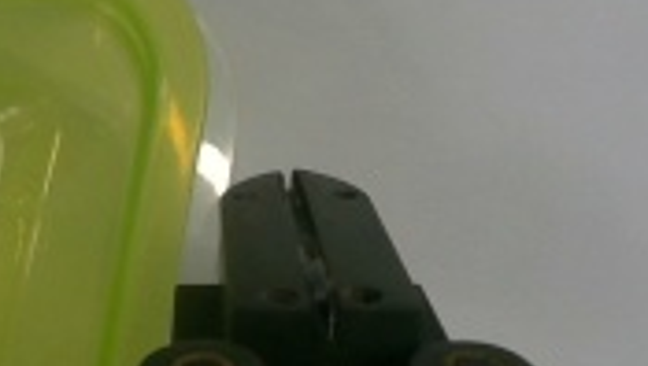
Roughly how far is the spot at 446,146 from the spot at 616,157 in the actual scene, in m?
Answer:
Around 0.032 m, point to point.
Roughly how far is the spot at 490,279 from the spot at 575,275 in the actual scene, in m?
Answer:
Around 0.016 m, point to point.
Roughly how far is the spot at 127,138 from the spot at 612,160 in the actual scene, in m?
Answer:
Around 0.091 m, point to point.
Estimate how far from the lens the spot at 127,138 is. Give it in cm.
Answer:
It's roughly 14.8 cm from the lens.
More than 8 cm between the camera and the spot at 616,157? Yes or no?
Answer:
yes
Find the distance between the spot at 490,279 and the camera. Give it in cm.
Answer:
Looks like 15.4 cm.
